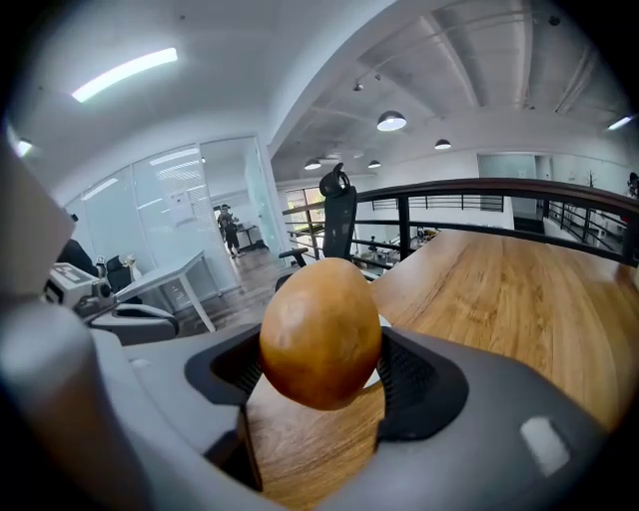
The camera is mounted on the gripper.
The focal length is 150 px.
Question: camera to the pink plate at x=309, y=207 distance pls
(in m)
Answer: The camera can't see the pink plate from here.

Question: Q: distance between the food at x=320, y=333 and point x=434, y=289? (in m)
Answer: around 0.32 meters

